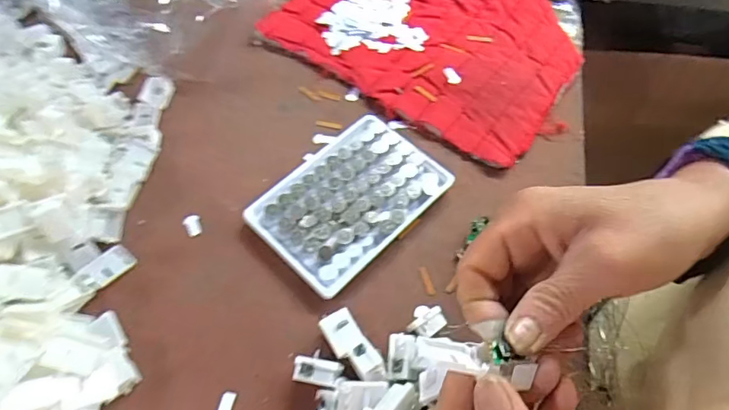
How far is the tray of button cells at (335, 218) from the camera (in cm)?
38.6
